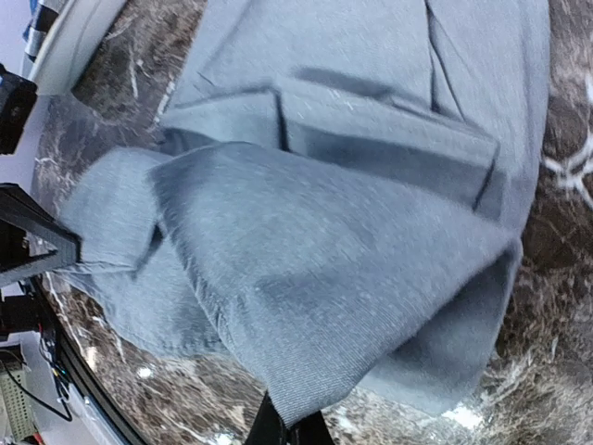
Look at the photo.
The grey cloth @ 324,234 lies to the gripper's right.
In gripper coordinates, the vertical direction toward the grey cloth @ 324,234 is up.
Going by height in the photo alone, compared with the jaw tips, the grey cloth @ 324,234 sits higher.
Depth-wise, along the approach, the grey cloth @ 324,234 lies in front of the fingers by 0.028 meters.
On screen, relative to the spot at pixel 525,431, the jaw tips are higher.
